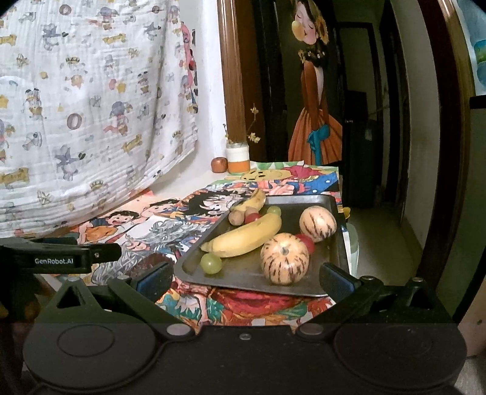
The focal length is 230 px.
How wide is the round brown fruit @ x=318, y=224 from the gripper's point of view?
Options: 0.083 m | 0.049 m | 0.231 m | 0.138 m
0.049 m
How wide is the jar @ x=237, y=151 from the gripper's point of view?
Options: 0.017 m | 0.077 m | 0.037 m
0.077 m
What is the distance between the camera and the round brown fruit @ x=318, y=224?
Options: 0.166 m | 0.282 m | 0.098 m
0.282 m
